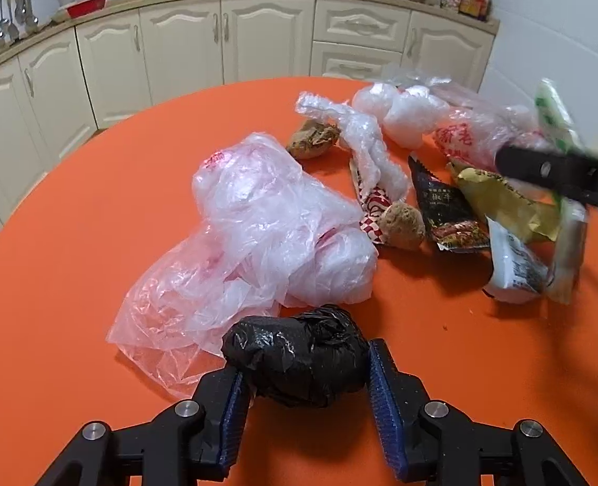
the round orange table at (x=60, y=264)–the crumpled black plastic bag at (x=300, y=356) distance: 18.4 centimetres
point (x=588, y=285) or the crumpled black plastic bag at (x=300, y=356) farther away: point (x=588, y=285)
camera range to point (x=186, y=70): 126.0 centimetres
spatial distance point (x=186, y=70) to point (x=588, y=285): 151.2 centimetres
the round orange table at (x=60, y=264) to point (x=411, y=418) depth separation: 11.1 centimetres
